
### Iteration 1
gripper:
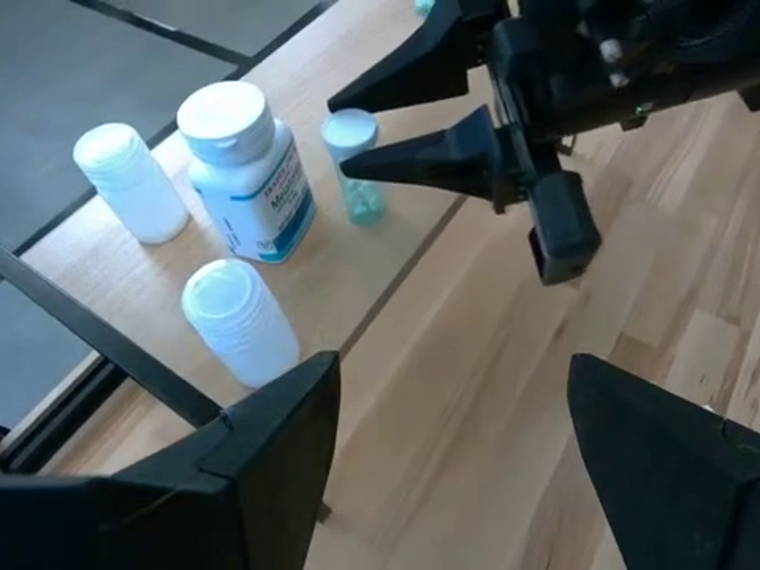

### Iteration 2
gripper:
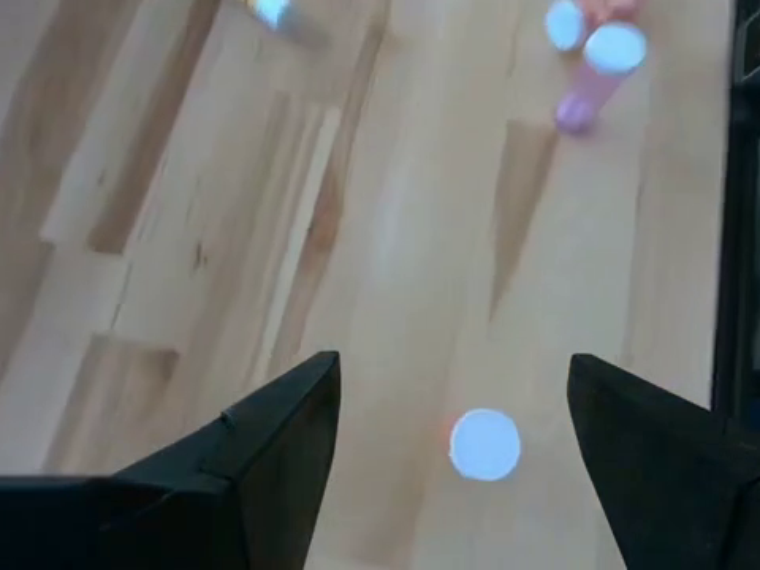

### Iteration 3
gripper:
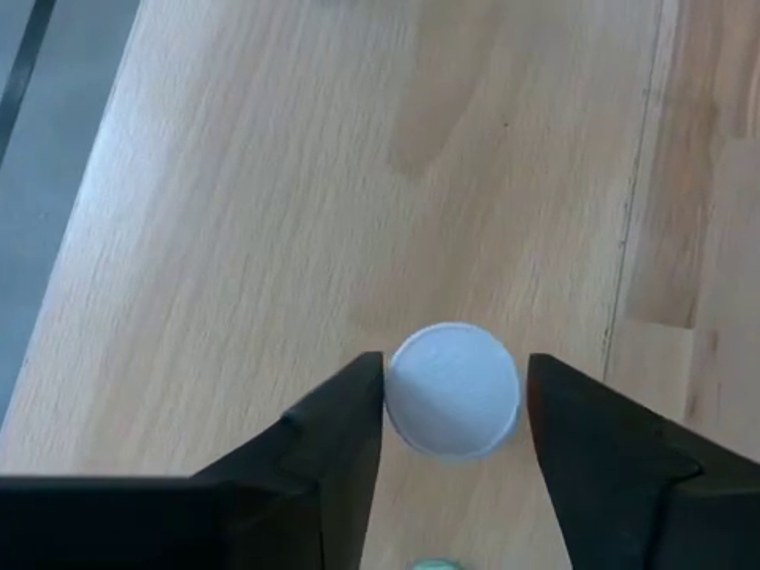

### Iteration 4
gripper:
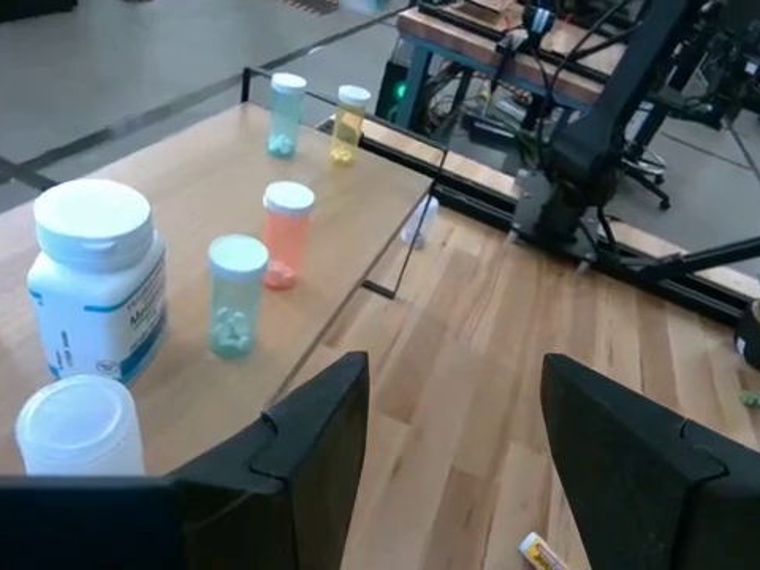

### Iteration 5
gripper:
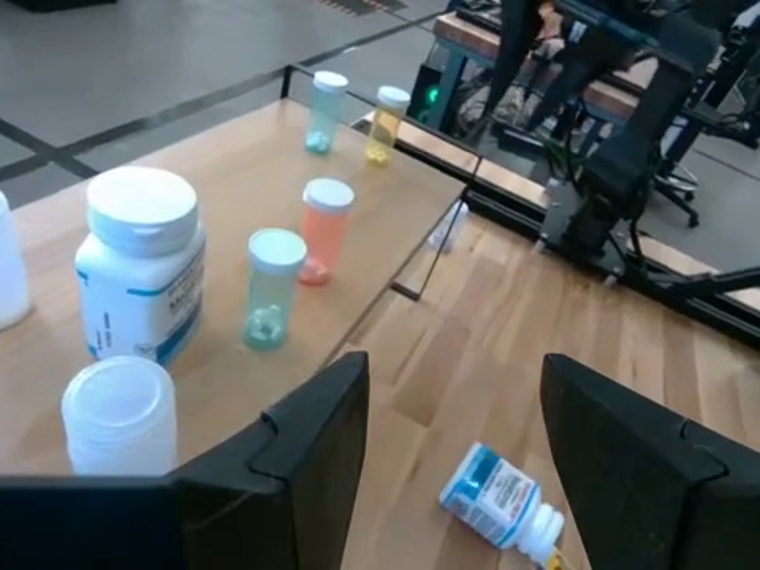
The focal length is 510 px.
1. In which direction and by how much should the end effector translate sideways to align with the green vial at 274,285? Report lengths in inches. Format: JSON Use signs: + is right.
{"right_in": -3}
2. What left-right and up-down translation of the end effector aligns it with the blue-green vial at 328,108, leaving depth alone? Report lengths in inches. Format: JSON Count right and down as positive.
{"right_in": -3, "down_in": -2}
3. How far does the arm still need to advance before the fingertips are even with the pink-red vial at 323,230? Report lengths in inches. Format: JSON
{"answer_in": 7}
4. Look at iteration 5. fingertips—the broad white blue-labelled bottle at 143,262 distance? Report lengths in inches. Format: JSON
{"answer_in": 6}
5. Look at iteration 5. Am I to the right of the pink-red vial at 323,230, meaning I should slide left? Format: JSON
{"answer": true}
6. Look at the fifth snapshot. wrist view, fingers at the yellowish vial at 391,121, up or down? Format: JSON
{"answer": "up"}
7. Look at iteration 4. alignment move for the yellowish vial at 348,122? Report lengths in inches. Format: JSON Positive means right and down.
{"right_in": -3, "down_in": -2}
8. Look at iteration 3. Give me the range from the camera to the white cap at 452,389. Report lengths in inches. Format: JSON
{"answer_in": 4}
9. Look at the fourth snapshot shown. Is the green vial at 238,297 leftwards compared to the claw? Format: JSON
{"answer": true}
